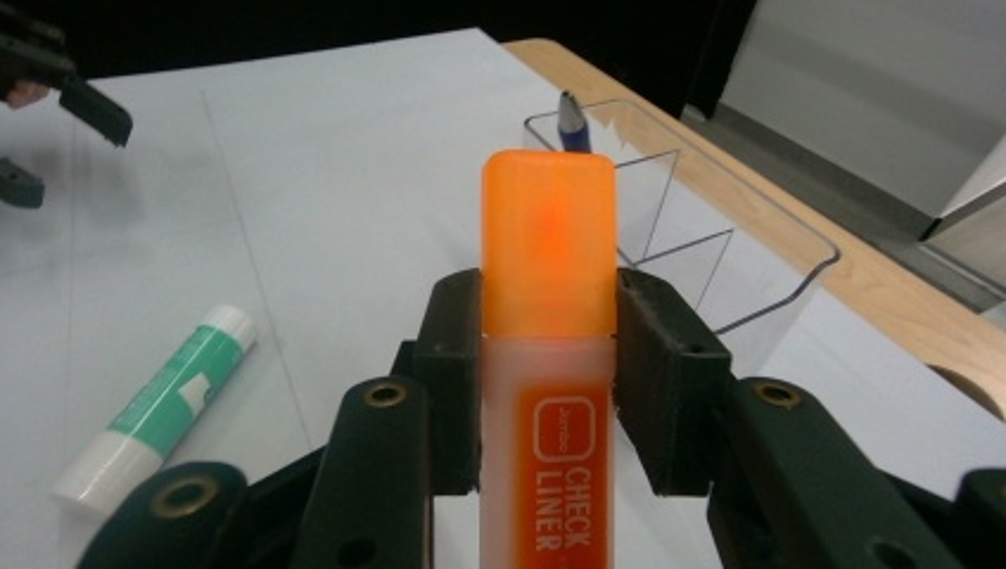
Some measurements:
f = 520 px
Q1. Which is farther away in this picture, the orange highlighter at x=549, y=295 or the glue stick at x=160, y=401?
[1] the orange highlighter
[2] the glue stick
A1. 2

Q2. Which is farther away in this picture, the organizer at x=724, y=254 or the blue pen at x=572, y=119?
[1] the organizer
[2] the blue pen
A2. 1

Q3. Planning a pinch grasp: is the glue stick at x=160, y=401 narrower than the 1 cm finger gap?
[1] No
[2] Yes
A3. 1

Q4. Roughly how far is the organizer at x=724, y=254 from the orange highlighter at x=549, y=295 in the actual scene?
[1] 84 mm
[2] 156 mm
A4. 2

